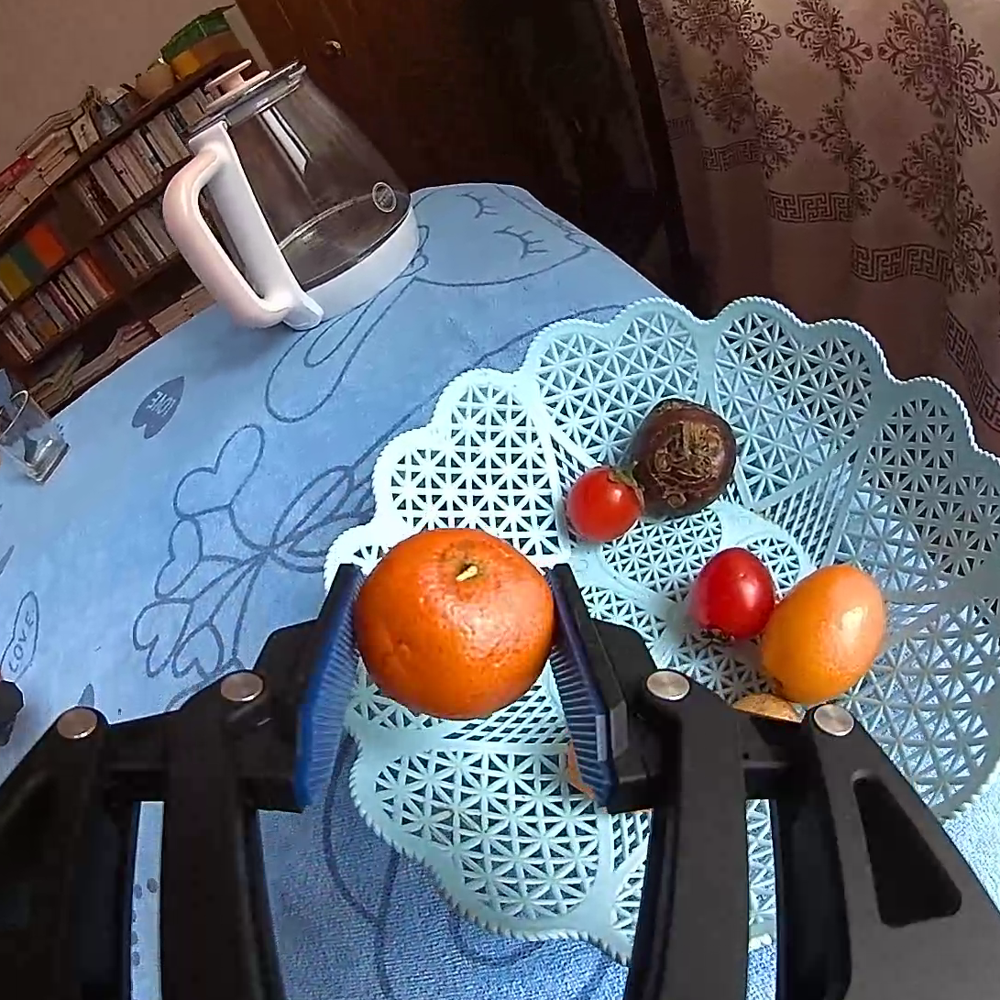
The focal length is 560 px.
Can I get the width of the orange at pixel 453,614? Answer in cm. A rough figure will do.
4 cm
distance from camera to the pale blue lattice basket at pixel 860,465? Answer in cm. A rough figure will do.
16 cm
